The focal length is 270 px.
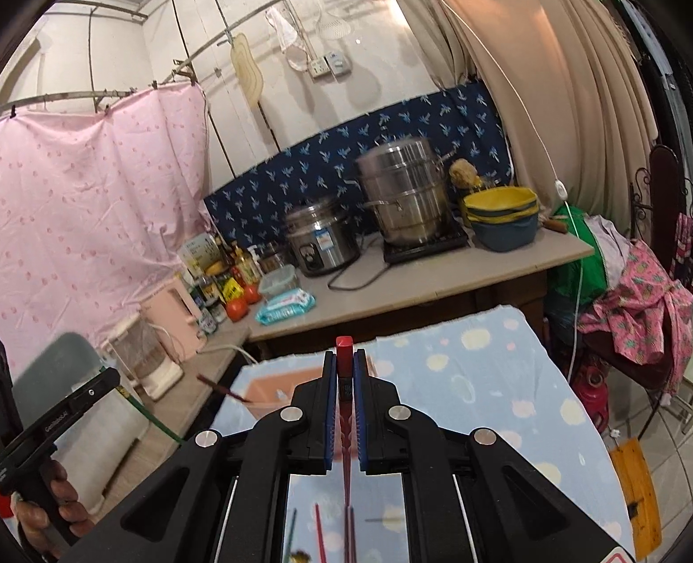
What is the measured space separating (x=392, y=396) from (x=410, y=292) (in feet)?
2.09

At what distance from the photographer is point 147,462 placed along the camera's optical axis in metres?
0.37

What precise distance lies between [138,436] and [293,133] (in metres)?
1.33

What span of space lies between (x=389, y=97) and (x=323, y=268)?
0.84 meters

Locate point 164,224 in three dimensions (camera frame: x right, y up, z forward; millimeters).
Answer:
(-808, 263, 1016)

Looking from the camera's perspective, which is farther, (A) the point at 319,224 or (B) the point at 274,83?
(B) the point at 274,83

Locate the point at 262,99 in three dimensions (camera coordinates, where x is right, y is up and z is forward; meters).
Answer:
(-0.409, 0.902, 1.100)

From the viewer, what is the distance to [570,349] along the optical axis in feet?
2.40

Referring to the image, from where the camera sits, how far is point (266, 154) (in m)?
1.23

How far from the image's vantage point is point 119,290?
73.1 centimetres

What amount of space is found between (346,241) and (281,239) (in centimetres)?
47.3

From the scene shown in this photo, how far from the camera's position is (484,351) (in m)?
0.46

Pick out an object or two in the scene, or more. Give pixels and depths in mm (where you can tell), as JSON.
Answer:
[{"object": "pale blue cloth", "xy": [477, 385], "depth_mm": 396}, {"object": "red chopstick", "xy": [344, 415]}]

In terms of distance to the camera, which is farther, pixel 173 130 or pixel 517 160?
pixel 173 130

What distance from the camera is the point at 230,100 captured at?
1107 millimetres

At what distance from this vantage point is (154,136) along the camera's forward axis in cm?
89.3

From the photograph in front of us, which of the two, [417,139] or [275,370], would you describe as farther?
[417,139]

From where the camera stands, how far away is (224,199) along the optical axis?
4.111ft
